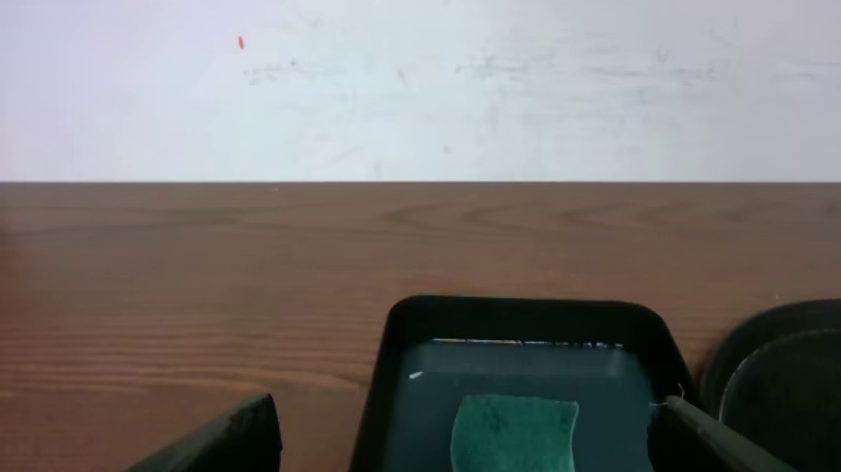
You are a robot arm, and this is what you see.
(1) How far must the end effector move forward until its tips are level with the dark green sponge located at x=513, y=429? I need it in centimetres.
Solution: 11.0 centimeters
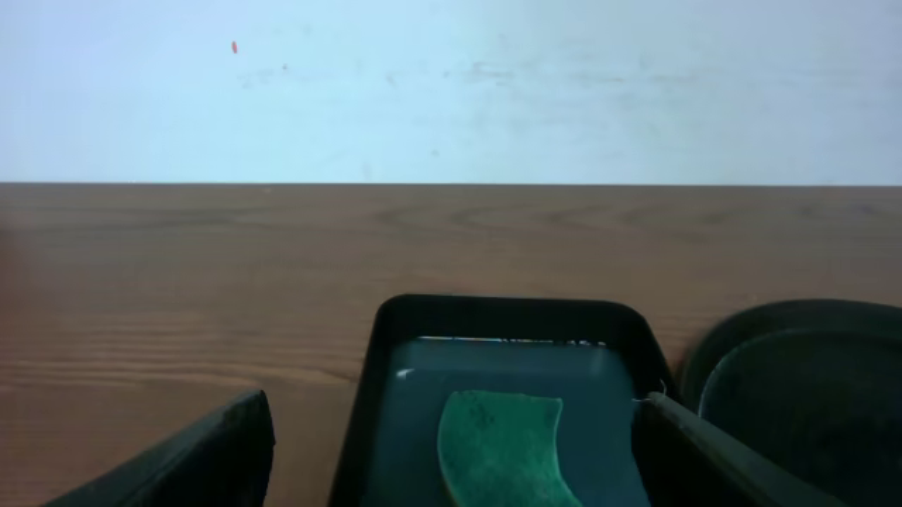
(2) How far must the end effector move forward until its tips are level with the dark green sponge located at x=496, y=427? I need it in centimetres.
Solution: 11.0 centimeters
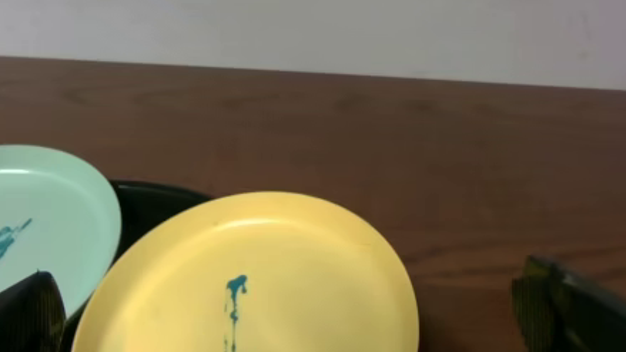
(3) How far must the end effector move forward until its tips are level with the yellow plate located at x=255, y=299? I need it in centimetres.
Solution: 13.2 centimeters
